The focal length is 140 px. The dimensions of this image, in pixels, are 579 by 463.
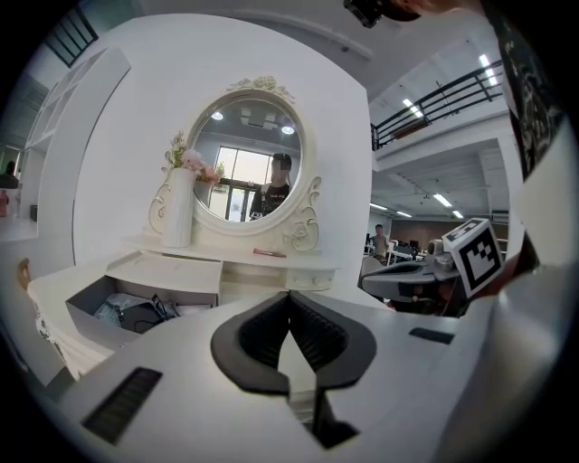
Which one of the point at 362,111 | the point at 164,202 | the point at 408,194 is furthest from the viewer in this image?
the point at 408,194

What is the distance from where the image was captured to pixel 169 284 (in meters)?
0.189

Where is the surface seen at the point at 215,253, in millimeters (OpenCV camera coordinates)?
(-216, 75, 374)

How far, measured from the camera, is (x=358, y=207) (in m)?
0.625

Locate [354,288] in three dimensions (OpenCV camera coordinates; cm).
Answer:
(25.9, 23.9, 48.2)

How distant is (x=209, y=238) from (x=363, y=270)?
1020 mm

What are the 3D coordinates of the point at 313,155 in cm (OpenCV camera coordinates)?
(10.0, -29.1, 50.5)

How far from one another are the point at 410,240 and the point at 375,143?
418.1cm

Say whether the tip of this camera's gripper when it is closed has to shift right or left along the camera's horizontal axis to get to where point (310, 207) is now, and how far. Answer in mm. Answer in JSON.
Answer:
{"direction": "right", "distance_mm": 79}

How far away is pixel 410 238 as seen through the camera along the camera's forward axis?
14.502 feet

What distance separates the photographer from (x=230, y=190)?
0.480 meters

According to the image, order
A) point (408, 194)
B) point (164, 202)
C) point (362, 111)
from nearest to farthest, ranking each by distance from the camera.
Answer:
point (164, 202)
point (362, 111)
point (408, 194)

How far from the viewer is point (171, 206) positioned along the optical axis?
321mm

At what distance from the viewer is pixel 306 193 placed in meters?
0.515

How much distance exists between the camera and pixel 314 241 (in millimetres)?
535

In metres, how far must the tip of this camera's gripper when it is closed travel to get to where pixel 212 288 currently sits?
0.186

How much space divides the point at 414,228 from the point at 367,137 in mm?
5835

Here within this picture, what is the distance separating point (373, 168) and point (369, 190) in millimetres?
2583

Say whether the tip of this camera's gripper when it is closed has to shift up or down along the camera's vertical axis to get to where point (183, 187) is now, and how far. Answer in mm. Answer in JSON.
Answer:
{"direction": "up", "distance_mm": 173}

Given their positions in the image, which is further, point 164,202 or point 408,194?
point 408,194

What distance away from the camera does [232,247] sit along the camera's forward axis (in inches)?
18.17

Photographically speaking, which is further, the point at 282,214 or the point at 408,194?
the point at 408,194

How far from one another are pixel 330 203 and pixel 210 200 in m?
0.478

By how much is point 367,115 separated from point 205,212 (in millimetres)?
1059

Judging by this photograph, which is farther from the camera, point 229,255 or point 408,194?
point 408,194

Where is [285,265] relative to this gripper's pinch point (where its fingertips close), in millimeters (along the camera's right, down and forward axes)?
(-17, 56, 283)

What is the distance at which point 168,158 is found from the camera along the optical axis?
0.998ft
